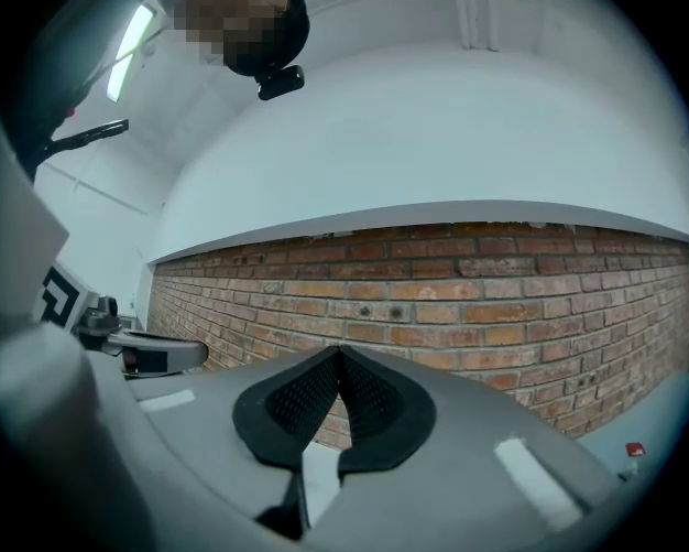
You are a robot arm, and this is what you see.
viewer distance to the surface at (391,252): 423 millimeters.
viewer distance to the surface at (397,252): 416 millimeters.
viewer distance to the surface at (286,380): 66 millimeters.
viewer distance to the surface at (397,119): 332 millimeters.
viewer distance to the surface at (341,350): 102 millimeters.
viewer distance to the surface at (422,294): 377 millimeters.
